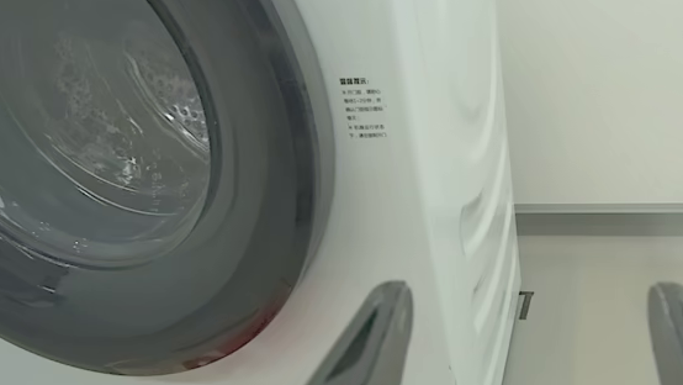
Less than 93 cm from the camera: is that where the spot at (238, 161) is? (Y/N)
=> Y
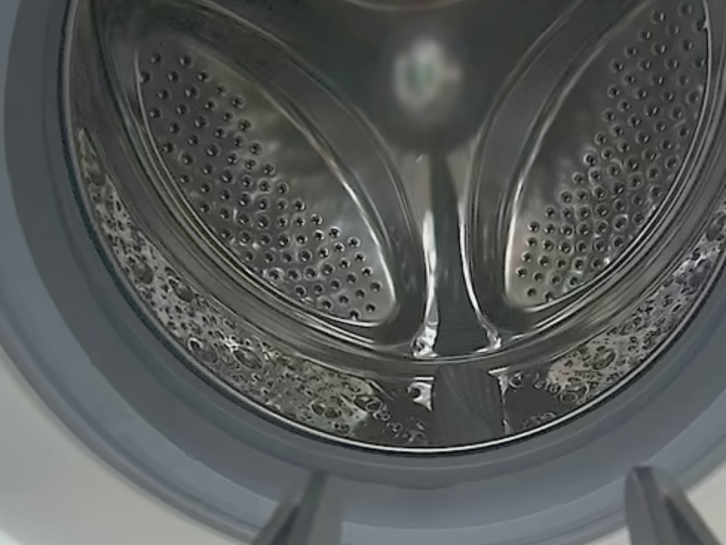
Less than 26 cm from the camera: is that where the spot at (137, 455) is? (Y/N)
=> N
